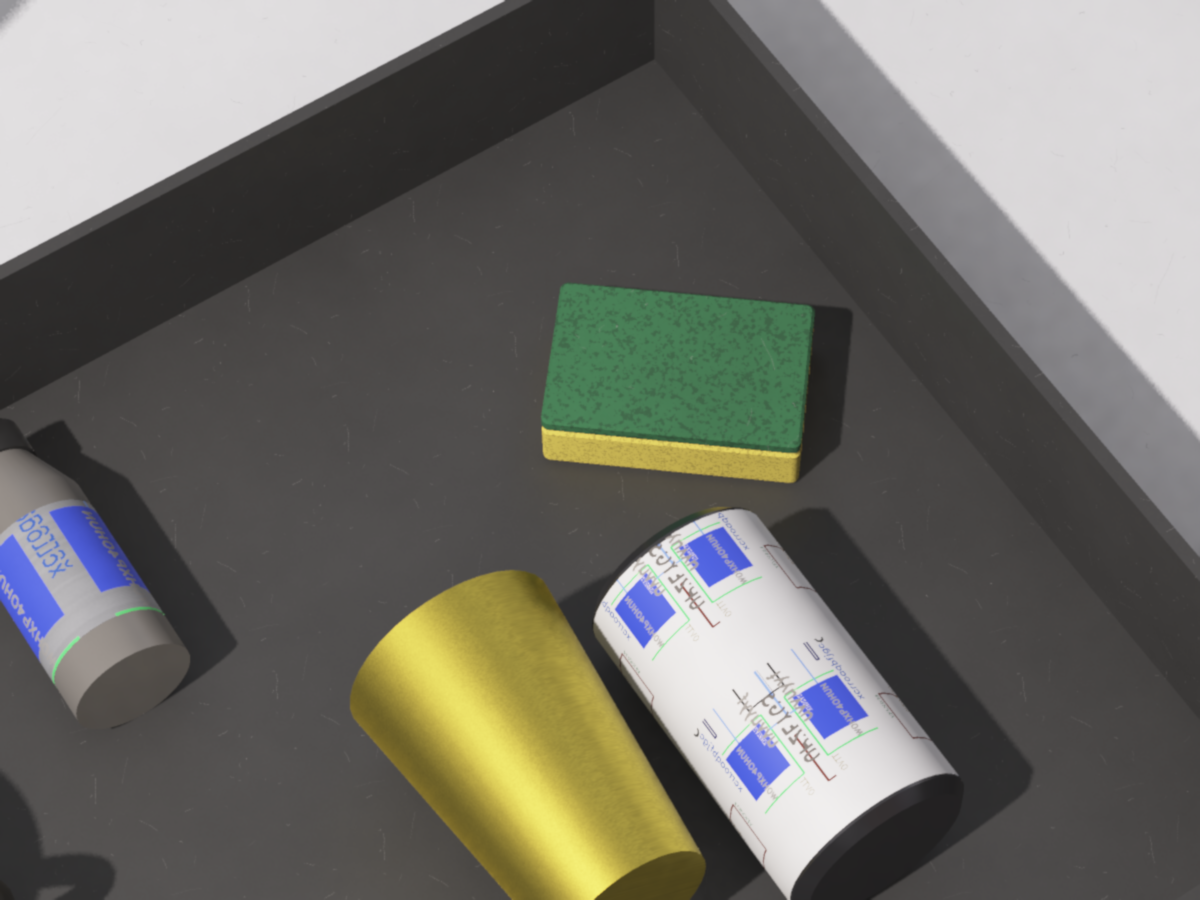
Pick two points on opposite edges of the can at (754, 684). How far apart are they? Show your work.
Physical size ≈ 13.3 cm
Edges: (644, 542), (901, 874)
Size in the image = sqrt((901 - 644)^2 + (874 - 542)^2) = 420 px
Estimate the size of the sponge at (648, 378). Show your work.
Physical size ≈ 8.8 cm
Edges: (548, 369), (806, 394)
Size in the image = sqrt((806 - 548)^2 + (394 - 369)^2) = 259 px
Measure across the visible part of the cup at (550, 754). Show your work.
Physical size ≈ 6.4 cm
Edges: (441, 817), (620, 714)
Size in the image = sqrt((620 - 441)^2 + (817 - 714)^2) = 207 px
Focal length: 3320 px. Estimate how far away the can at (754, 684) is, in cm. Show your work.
Depth = focal length * physical size / size in the image = 3320 * 13.3 / 420 = 105.1 cm
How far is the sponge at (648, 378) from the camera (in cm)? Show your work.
Depth = focal length * physical size / size in the image = 3320 * 8.8 / 259 = 112.8 cm
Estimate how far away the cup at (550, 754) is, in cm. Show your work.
Depth = focal length * physical size / size in the image = 3320 * 6.4 / 207 = 102.6 cm
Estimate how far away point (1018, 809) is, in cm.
108.2
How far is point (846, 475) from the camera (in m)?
1.145
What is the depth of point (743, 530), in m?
1.067
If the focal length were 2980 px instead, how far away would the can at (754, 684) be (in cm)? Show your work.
Depth = focal length * physical size / size in the image = 2980 * 13.3 / 420 = 94.4 cm
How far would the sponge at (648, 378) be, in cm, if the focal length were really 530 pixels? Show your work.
Depth = focal length * physical size / size in the image = 530 * 8.8 / 259 = 18.0 cm
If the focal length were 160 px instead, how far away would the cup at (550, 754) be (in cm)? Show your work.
Depth = focal length * physical size / size in the image = 160 * 6.4 / 207 = 4.9 cm
